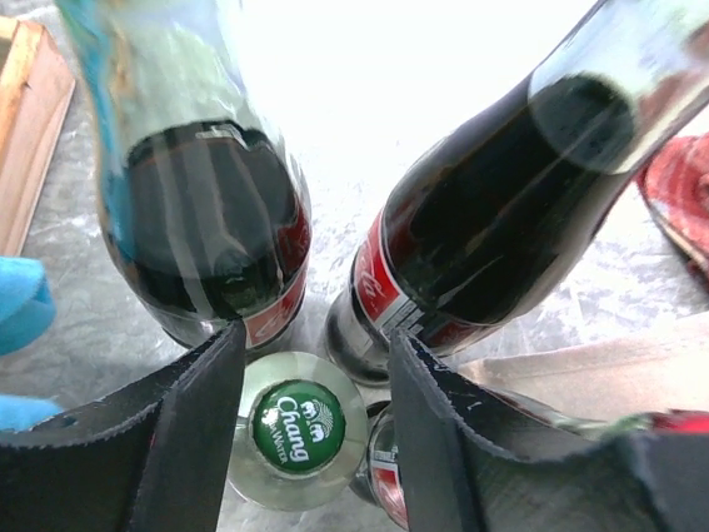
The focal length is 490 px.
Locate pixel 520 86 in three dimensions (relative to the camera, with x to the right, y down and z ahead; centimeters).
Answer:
(3.5, -3.8, 10.5)

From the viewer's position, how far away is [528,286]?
139 mm

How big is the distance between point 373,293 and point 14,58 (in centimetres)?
27.2

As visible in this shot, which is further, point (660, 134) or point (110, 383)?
point (110, 383)

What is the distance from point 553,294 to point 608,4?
30.3 centimetres

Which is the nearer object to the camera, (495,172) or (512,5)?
(495,172)

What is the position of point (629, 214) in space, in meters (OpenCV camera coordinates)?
(0.216, -0.040, 0.391)

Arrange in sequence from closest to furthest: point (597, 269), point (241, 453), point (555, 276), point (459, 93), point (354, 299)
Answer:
point (555, 276)
point (241, 453)
point (354, 299)
point (597, 269)
point (459, 93)

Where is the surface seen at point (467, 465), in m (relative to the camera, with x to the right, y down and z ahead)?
(0.014, 0.025, 0.061)

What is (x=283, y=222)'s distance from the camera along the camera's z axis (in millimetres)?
123

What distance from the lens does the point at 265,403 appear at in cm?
14.0

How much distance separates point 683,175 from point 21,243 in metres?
0.487

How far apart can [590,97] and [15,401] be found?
4.37 inches

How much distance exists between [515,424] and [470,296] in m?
0.070

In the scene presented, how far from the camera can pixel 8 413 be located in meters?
0.073

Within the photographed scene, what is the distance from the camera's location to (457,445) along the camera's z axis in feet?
0.223

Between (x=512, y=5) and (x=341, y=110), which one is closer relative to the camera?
(x=341, y=110)

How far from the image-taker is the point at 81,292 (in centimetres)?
30.2

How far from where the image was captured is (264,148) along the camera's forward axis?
0.103 meters

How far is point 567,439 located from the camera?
0.224ft

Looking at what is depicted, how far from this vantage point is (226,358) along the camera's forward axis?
4.75 inches

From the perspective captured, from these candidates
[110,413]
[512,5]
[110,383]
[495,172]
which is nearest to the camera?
[110,413]

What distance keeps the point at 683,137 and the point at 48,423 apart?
0.480 metres
